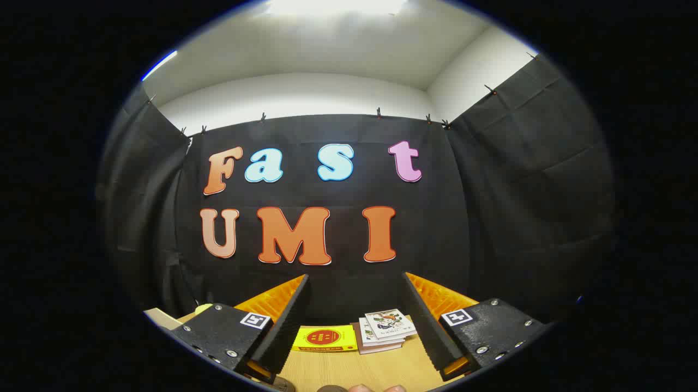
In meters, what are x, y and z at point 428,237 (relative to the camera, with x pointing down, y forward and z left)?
(0.201, 0.858, -0.379)

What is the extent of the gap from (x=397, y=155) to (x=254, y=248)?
93.8cm

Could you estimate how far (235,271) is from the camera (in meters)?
0.691

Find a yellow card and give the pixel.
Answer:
(325, 338)

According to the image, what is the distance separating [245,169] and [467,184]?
1319 mm

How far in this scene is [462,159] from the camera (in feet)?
3.266

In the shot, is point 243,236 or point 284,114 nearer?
point 243,236

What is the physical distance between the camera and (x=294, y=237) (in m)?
0.774

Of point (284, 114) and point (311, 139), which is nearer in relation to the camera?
point (311, 139)

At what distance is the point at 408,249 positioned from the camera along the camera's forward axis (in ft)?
2.709

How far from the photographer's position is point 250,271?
2.310ft

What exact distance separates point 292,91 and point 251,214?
1397 mm

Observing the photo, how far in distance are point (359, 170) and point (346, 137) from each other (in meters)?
0.257

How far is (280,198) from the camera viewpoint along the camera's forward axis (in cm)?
82.5

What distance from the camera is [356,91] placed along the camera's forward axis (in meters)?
1.485

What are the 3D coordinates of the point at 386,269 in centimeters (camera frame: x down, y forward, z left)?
(35.7, 78.3, -15.0)

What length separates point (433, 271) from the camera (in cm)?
81.0

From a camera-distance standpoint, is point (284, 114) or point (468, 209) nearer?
point (468, 209)

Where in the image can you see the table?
(349, 370)
